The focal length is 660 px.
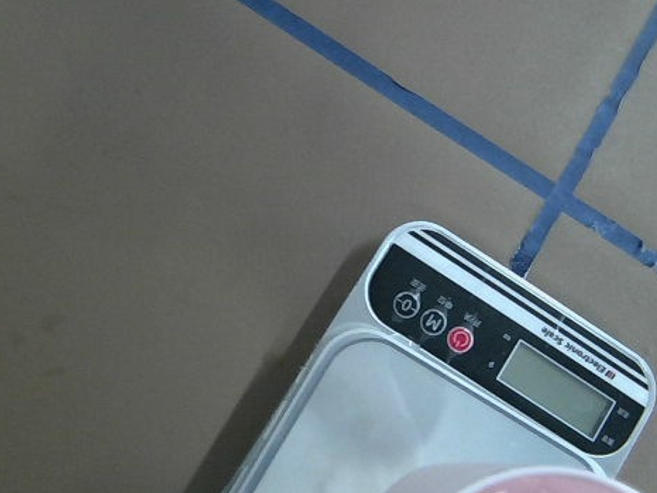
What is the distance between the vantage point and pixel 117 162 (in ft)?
0.991

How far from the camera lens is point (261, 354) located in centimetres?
30.3

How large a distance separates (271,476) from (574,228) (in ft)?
0.612

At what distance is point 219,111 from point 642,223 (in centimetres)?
21.5

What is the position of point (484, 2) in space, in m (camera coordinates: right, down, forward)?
(0.077, -0.120, 0.327)

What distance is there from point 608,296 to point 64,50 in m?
0.285

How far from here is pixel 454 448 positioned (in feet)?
0.921

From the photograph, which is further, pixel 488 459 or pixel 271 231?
pixel 271 231

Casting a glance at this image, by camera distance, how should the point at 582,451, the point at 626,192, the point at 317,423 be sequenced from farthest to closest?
1. the point at 626,192
2. the point at 582,451
3. the point at 317,423

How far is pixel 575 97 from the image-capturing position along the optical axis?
329 millimetres

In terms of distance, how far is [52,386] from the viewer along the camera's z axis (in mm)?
292

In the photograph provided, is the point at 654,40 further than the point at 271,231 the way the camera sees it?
Yes

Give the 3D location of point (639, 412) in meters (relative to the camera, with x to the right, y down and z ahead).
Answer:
(0.143, 0.076, 0.301)

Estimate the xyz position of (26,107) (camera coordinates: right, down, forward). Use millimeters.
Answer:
(-138, -63, 300)

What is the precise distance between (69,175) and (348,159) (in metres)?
0.129

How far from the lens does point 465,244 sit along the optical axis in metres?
0.298

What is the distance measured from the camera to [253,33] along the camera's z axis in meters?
0.313

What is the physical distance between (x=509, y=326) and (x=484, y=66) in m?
0.127

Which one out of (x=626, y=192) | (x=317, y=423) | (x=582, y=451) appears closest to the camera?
(x=317, y=423)

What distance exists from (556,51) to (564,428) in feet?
0.601

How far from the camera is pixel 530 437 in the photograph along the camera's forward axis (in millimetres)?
281

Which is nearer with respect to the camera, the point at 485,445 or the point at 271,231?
the point at 485,445

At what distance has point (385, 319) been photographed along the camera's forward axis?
292 mm
